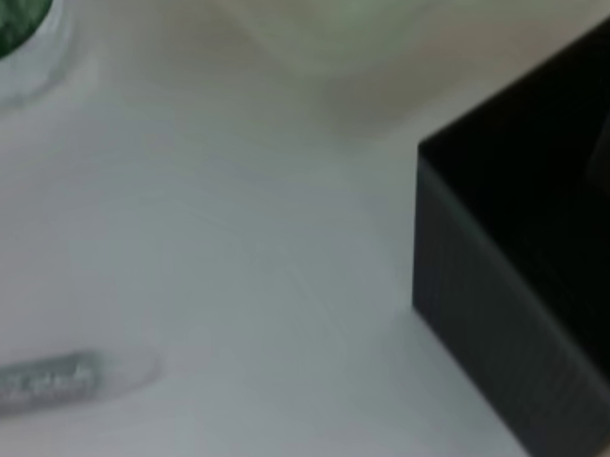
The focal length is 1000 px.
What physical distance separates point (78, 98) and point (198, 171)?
0.163ft

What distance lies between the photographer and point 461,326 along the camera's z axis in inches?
10.58

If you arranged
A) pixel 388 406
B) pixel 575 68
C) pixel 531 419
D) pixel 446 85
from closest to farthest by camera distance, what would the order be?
pixel 575 68
pixel 531 419
pixel 388 406
pixel 446 85

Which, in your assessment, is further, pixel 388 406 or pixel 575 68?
pixel 388 406

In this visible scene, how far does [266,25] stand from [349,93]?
0.165 ft

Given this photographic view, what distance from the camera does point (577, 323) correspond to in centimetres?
29.8

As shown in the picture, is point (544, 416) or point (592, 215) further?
point (592, 215)

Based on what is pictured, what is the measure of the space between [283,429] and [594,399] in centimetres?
12.0

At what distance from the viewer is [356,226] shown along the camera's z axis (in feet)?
1.053

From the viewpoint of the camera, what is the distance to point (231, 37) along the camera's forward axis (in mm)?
351

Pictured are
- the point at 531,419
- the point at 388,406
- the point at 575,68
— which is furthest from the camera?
the point at 388,406

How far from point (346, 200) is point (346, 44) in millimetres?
58

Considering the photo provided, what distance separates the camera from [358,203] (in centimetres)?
32.4

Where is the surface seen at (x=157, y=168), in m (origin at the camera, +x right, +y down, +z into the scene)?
(-0.048, -0.020, 0.335)

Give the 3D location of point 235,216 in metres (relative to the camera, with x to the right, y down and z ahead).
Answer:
(-0.022, -0.004, 0.326)

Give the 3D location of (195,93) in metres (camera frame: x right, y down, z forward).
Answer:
(-0.037, -0.045, 0.344)

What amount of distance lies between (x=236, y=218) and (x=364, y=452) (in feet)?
0.279

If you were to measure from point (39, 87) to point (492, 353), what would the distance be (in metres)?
0.180

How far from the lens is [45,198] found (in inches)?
13.17

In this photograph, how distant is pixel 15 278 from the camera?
325mm

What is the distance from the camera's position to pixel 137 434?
304mm

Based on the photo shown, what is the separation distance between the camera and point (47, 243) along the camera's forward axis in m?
0.329

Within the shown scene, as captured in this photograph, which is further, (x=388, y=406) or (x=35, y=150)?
(x=35, y=150)
